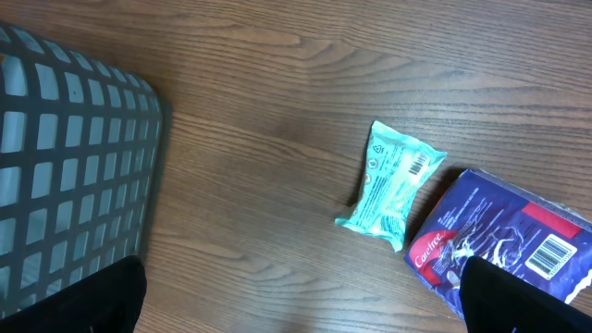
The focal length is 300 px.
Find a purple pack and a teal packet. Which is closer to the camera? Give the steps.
Purple pack: at (494, 222), depth ≈ 25.8 cm
Teal packet: at (403, 161), depth ≈ 32.7 cm
Compare the depths: 25.8 < 32.7
Closer to the camera: purple pack
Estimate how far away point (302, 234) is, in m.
0.38
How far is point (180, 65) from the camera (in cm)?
38.7
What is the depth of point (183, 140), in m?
0.40
